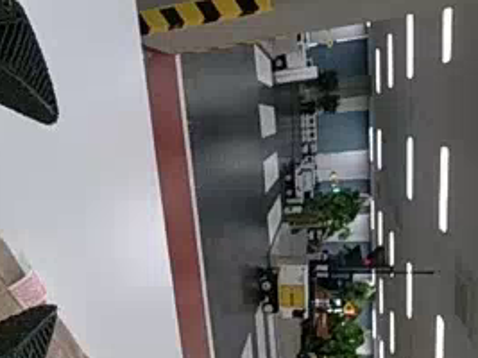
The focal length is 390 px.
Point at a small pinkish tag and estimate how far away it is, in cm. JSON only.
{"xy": [27, 290], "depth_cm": 25.9}
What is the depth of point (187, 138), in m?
3.060
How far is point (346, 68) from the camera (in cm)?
1304.4
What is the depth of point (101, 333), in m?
0.379
